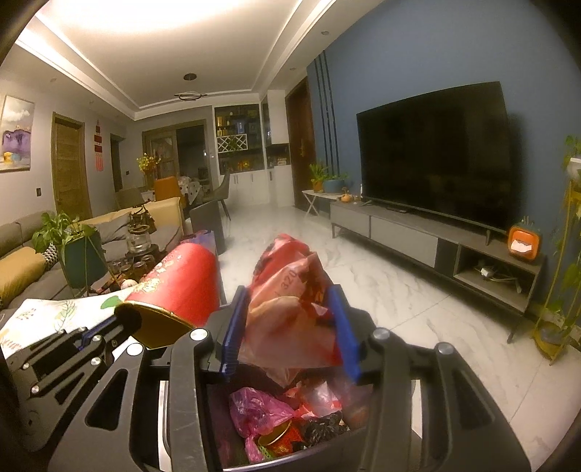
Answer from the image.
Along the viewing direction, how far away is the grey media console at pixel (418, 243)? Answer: Approximately 1.20 m.
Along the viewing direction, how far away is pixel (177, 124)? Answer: Approximately 3.94 m.
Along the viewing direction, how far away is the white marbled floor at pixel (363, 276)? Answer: Approximately 1.43 m.
